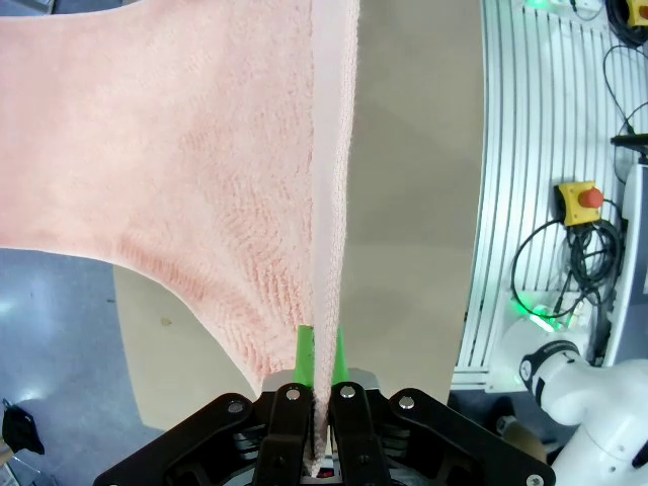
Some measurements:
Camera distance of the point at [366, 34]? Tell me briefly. Roughly 46.9 cm from the viewpoint.
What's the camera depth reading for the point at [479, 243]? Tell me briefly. Roughly 66.4 cm.
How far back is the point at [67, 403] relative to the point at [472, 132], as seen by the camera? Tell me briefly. Approximately 123.3 cm.
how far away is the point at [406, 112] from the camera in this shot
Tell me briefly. It's 49.0 cm away.
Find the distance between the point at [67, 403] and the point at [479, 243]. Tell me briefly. approx 235.3 cm
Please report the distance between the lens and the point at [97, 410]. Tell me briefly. Approximately 171.0 cm.
